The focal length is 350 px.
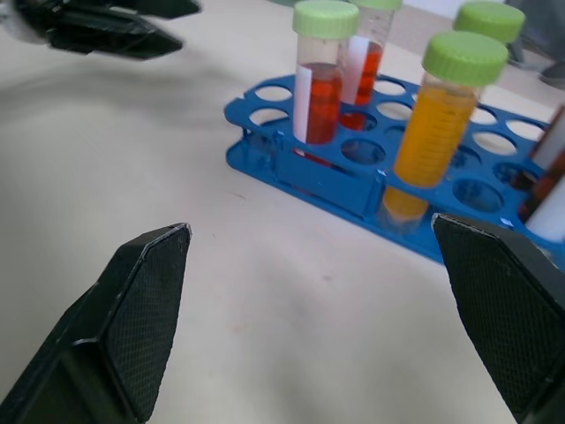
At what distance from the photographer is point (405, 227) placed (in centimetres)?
21.7

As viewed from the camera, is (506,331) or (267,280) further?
(267,280)

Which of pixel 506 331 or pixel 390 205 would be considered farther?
pixel 390 205

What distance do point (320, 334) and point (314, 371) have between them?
1.8 cm

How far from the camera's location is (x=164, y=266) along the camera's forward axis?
81 millimetres

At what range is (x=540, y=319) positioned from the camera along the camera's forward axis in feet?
0.199

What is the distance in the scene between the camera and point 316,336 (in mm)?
170

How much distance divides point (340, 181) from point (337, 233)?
0.033 m

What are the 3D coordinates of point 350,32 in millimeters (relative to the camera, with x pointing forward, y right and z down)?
(185, 39, -93)

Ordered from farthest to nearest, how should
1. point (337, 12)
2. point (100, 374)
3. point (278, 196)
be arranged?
point (278, 196), point (337, 12), point (100, 374)

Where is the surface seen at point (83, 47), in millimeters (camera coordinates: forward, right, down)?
(235, -131, -109)

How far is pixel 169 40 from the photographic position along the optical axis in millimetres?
236

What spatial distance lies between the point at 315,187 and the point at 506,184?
0.127 metres

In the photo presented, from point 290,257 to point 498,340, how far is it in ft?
0.457

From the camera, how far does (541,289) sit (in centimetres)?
6.1

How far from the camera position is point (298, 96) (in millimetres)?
212

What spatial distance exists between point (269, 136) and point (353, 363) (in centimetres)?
14.5

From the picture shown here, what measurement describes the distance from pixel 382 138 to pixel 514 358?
0.186 meters

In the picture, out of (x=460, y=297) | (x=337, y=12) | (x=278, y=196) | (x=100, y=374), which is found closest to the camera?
(x=100, y=374)

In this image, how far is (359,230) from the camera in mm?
227

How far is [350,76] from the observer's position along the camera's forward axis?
9.67 inches

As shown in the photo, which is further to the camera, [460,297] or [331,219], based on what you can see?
[331,219]

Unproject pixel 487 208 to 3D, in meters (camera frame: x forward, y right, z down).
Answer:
(0.202, 0.123, 0.000)
